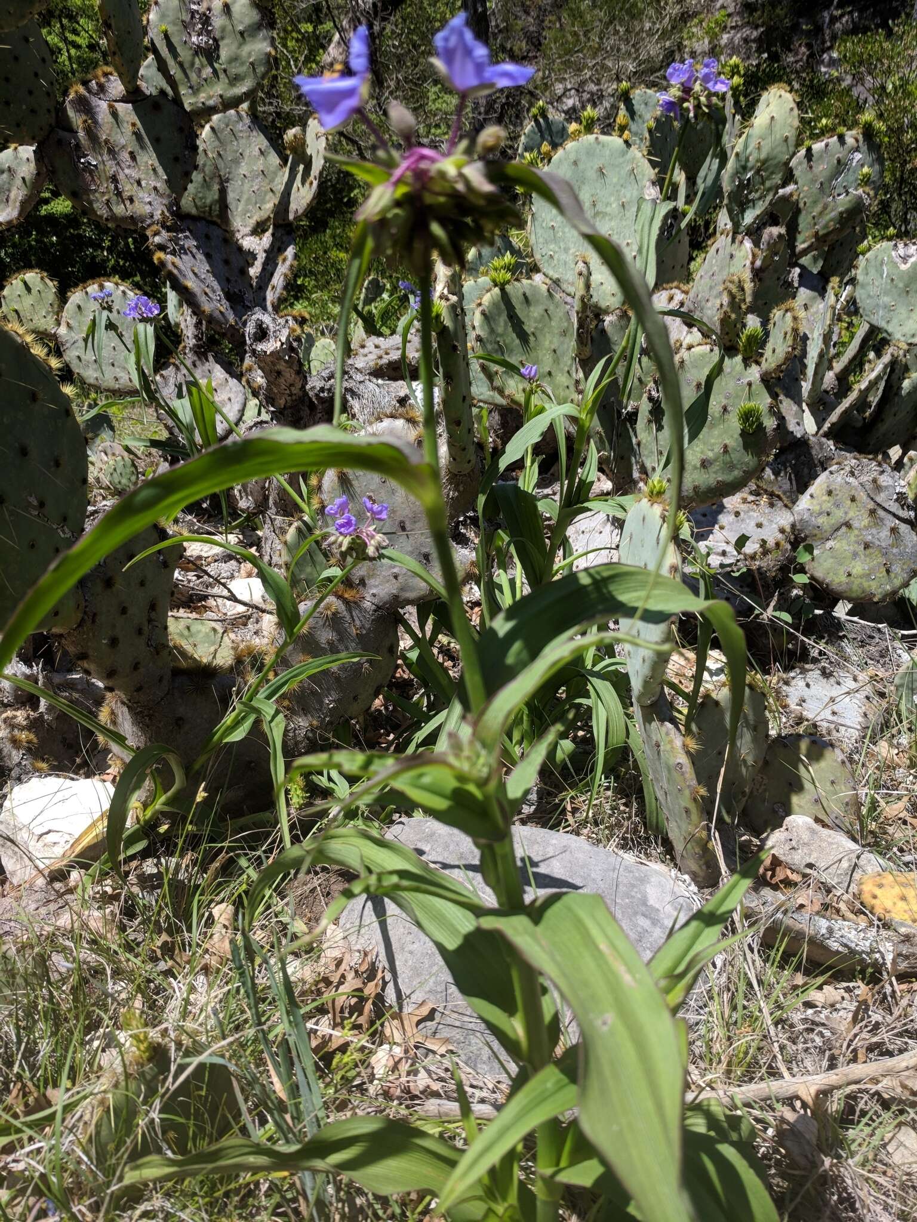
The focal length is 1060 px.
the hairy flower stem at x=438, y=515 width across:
6 mm
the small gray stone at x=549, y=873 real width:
255 mm
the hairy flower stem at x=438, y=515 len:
176 mm
